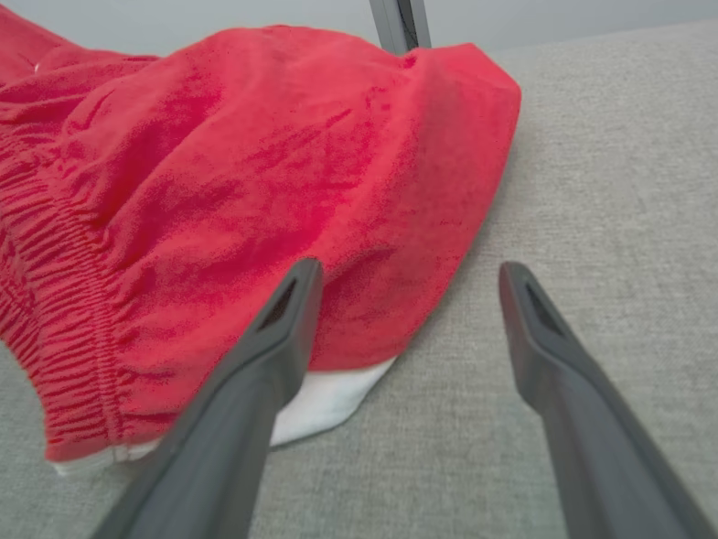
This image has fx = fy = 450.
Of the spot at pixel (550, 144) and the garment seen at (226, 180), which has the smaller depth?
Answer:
garment seen at (226, 180)
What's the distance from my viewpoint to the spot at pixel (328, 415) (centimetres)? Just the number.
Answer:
13.8
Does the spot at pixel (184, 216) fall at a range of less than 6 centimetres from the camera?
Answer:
No.
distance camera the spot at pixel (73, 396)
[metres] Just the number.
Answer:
0.134
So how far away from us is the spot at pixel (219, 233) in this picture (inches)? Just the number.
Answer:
5.8
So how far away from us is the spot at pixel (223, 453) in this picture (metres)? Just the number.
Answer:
0.066
